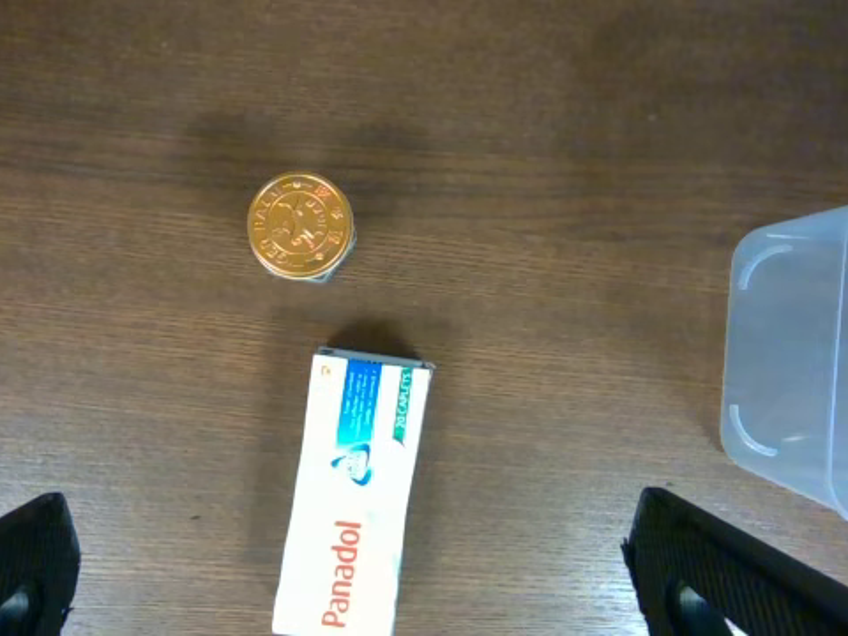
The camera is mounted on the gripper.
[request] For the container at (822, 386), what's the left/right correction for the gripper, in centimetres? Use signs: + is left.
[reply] -16.0
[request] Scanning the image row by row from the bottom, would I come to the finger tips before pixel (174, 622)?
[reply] no
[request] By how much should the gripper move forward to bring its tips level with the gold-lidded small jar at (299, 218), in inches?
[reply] 5.4
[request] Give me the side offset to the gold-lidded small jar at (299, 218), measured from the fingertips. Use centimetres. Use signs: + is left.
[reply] 2.2
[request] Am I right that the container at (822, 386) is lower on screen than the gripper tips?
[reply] no
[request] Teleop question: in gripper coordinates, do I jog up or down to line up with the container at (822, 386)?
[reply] down
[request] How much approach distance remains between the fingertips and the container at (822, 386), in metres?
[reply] 0.096
